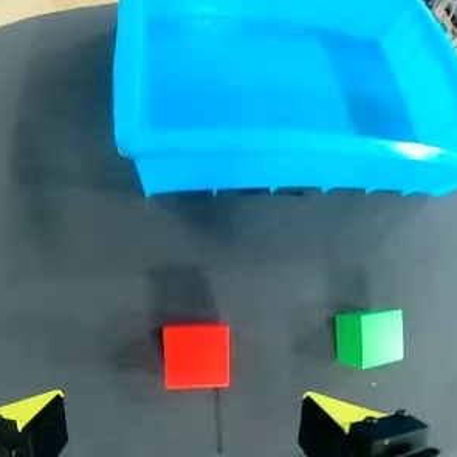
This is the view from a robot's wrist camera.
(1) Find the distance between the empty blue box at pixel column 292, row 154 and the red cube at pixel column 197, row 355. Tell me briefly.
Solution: Approximately 9.7 centimetres.
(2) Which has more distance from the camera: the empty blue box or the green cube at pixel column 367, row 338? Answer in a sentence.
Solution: I think the green cube.
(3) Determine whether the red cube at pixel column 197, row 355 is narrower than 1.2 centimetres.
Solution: no
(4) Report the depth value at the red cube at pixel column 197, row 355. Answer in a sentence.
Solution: I'd say 14.5 centimetres.
